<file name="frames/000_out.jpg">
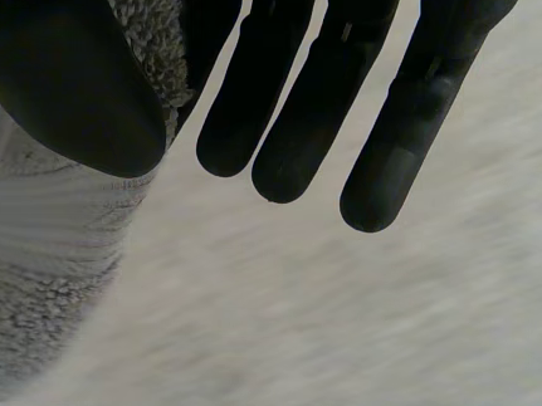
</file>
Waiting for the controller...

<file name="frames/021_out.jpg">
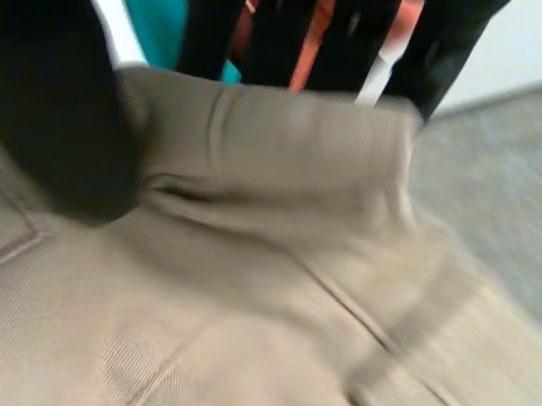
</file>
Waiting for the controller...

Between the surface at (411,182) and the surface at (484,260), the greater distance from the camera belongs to the surface at (411,182).
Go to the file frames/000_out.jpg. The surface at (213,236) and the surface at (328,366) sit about 22.7 centimeters from each other.
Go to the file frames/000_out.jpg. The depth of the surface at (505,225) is 66.6 centimeters.
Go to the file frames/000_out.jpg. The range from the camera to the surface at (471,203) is 65.1 centimeters.
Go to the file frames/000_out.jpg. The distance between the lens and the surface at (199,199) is 57.6 centimeters.
